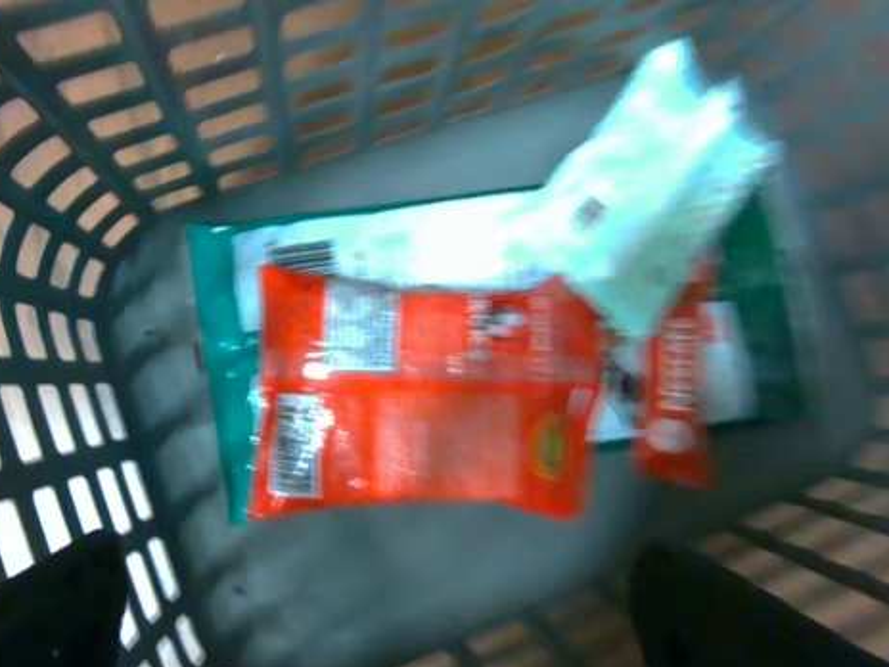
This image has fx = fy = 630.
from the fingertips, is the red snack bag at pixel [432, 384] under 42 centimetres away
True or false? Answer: True.
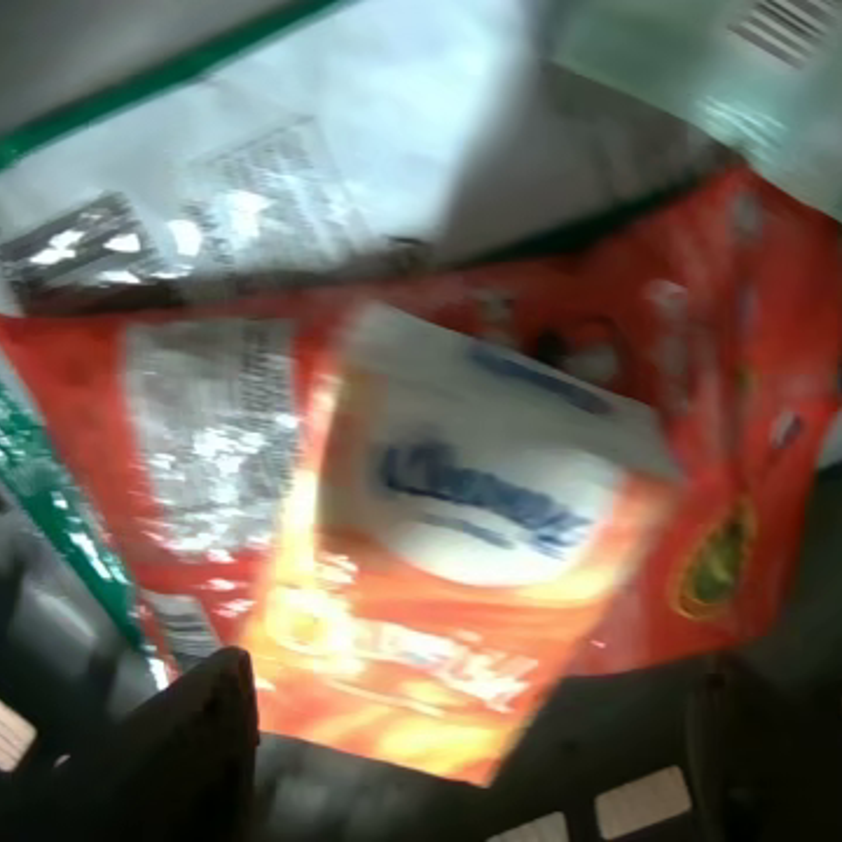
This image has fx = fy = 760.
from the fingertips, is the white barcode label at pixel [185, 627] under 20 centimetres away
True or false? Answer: True.
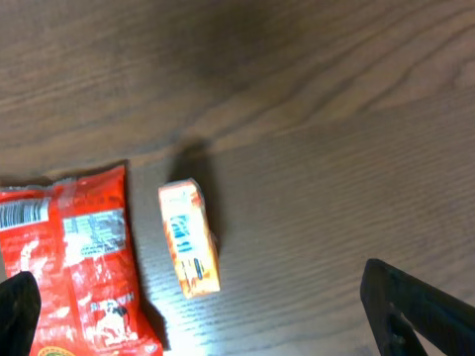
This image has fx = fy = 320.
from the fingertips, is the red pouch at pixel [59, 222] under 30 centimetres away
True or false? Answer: True.
